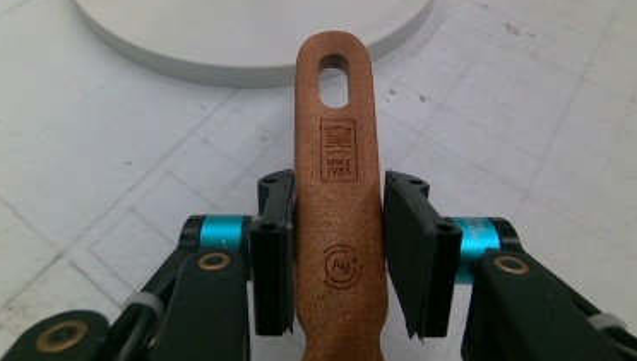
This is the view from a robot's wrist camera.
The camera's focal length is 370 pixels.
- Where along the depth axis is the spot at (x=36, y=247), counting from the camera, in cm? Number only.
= 12.6
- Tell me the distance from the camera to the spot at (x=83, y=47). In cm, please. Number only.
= 17.3
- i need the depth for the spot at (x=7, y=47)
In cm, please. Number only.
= 17.0
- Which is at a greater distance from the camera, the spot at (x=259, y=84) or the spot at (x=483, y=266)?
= spot at (x=259, y=84)
